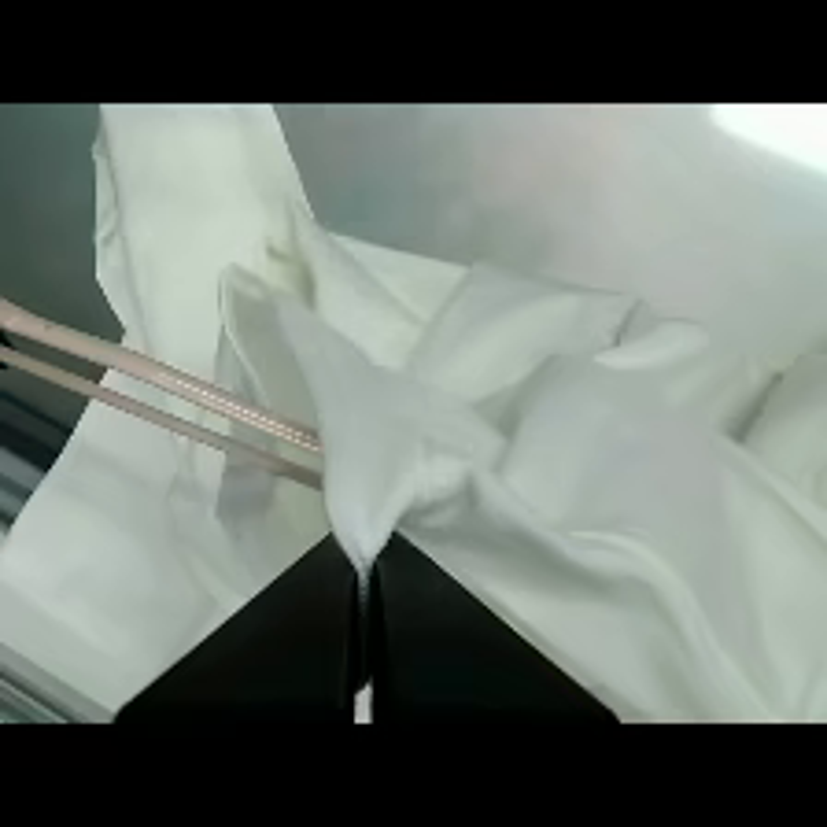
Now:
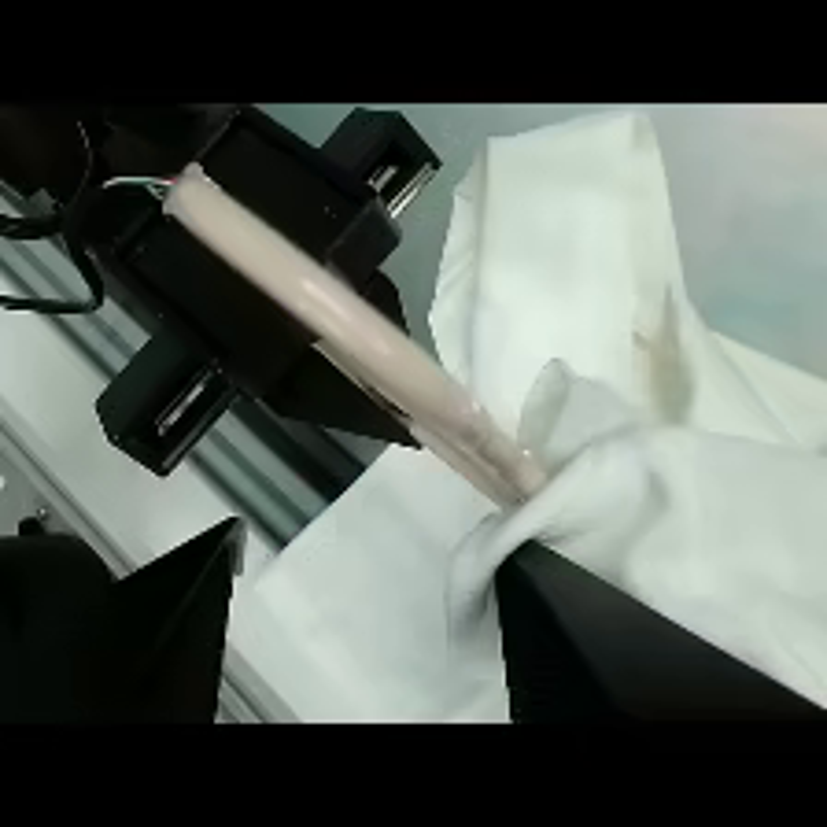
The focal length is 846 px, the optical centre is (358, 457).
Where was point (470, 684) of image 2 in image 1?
[207, 602]
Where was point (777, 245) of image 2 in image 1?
[365, 151]
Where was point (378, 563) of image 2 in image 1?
[102, 514]
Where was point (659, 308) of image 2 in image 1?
[285, 224]
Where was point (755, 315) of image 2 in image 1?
[363, 215]
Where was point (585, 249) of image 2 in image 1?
[209, 182]
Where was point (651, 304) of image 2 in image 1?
[278, 222]
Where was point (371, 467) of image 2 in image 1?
[76, 428]
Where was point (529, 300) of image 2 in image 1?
[173, 238]
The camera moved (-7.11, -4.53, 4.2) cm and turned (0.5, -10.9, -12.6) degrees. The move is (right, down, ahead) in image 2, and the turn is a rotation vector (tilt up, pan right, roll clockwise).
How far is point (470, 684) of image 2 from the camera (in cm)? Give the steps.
In image 1: (207, 602)
Lens distortion: small
Without the rotation = (207, 602) rotated by (-0.5, 10.9, 12.6) degrees = (340, 588)
Shift in x = 340 - 470 = -130 px
Pixels from centre = 340 - 358 = -18 px
Depth = (focal length · move right - pixels from centre · move ahead) / shift = (846 · (-7.11) - (-18) · 4.2) / (-130) = (-6015.06 - (-75.6)) / (-130) = -5939.46 / (-130) = 45.7 cm
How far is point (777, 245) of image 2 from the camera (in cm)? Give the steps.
In image 1: (365, 151)
Lens distortion: small
Without the rotation = (365, 151) rotated by (-0.5, 10.9, 12.6) degrees = (595, 178)
Shift in x = 595 - 777 = -182 px
Pixels from centre = 595 - 358 = 237 px
Depth = (focal length · move right - pixels from centre · move ahead) / shift = (846 · (-7.11) - 237 · 4.2) / (-182) = (-6015.06 - 995.4) / (-182) = -7010.46 / (-182) = 38.5 cm
